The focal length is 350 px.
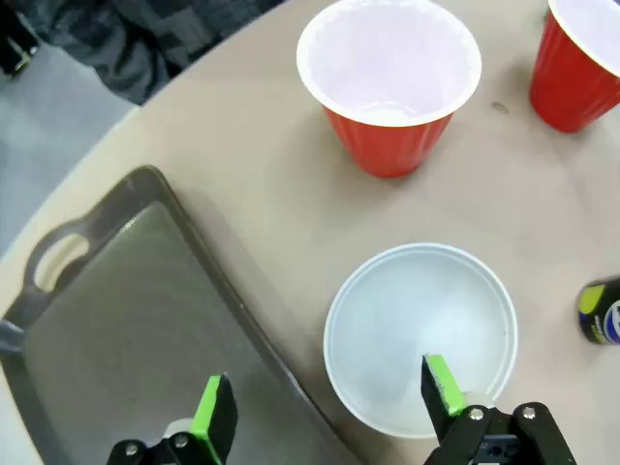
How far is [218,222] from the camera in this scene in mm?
271

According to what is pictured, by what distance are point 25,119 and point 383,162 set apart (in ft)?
7.476

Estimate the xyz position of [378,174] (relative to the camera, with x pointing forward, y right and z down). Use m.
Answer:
(0.250, 0.050, -0.046)

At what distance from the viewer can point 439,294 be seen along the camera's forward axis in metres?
0.222

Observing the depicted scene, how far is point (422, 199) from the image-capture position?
24.8cm

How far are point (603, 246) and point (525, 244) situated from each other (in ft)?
0.258

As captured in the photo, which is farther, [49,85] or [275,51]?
[49,85]

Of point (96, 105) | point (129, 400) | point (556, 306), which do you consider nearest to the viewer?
point (556, 306)

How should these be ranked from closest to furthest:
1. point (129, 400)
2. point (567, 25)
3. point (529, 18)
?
point (567, 25) → point (129, 400) → point (529, 18)

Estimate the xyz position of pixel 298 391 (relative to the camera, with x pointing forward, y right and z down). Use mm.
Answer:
(206, -7, 96)

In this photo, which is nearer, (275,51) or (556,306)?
(556,306)

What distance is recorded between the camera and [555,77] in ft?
0.628

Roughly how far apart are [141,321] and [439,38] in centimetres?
29.5

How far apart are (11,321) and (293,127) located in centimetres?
35.4

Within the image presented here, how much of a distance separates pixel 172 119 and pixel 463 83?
0.256m

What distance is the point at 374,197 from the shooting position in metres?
0.255

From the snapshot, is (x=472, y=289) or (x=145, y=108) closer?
(x=472, y=289)

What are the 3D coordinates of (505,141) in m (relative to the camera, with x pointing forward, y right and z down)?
(0.246, 0.158, -0.078)

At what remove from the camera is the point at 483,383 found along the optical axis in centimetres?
18.6

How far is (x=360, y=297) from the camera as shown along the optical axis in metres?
0.210

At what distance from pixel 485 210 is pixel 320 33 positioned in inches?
6.66

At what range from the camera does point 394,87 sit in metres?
0.241

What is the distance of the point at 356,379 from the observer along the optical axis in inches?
7.98
